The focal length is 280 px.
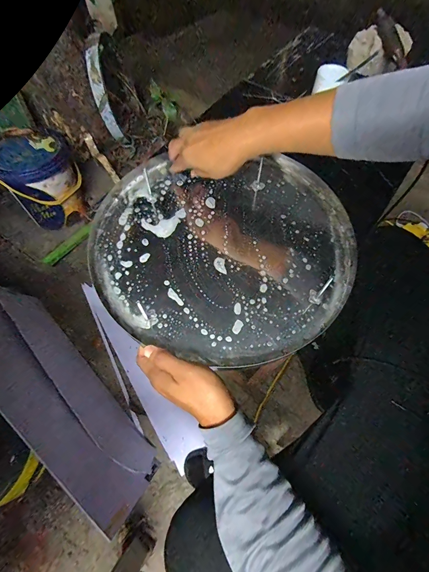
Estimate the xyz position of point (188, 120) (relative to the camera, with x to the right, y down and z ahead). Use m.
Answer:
(-0.116, -0.754, 1.270)

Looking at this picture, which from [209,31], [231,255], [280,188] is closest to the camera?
[231,255]

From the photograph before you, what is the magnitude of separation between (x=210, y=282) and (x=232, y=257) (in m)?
0.06

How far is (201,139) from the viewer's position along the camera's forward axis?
39.2cm

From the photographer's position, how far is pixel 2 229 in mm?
1162

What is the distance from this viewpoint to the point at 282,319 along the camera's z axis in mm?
396

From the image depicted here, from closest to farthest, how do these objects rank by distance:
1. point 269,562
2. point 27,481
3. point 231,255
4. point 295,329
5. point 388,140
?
point 269,562, point 388,140, point 295,329, point 231,255, point 27,481

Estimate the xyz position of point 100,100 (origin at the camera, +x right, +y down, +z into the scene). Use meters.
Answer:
(-0.372, -0.606, 0.909)

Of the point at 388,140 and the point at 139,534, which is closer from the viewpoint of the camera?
the point at 388,140

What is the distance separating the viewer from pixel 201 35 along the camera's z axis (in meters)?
1.17

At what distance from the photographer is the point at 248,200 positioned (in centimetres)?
49.1

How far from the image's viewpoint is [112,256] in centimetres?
43.4

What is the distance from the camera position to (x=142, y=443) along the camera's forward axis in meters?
0.83

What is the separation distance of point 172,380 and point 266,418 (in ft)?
2.20

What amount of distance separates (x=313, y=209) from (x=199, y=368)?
1.078 ft

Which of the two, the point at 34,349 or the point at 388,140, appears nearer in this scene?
the point at 388,140

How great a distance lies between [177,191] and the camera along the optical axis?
0.49 m

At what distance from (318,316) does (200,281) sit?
0.585 ft

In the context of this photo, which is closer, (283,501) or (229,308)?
(283,501)

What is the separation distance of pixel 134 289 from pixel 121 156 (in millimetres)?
908

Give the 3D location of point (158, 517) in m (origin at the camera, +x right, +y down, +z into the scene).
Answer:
(-0.157, 0.645, 0.776)

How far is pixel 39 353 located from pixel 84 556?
1.810 ft

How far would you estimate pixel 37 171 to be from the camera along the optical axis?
2.695 ft
